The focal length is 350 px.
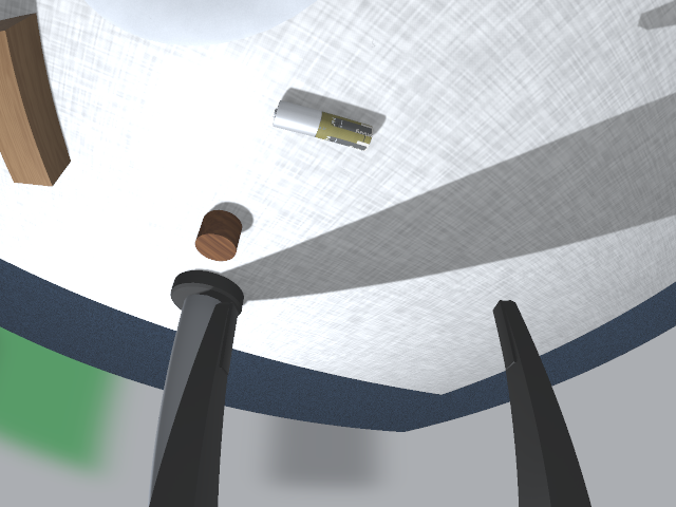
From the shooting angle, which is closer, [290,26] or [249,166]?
[290,26]

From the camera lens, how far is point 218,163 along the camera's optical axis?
259 millimetres

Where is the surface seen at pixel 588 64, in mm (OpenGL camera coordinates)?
(175, 132, -177)

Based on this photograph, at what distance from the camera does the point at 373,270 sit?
1.213 ft

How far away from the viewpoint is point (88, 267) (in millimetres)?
376

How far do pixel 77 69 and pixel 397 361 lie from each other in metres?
0.59

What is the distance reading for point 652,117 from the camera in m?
0.20

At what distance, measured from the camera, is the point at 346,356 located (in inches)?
22.12

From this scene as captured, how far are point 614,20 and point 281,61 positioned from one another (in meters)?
0.23

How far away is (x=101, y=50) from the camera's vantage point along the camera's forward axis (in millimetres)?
173

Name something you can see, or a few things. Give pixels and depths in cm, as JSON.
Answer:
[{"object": "battery", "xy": [322, 125], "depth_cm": 21.5}, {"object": "block", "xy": [27, 107], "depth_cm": 16.8}, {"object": "cylinder", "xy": [219, 236], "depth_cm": 28.4}]

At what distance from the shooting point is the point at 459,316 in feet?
1.48

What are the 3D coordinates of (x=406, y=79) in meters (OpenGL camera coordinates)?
(0.044, 0.112, -0.204)

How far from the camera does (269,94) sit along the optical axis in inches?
8.42

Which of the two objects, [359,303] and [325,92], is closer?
[325,92]

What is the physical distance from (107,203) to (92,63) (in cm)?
14.7

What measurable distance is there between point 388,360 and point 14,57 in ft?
2.04

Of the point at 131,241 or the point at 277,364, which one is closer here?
the point at 131,241
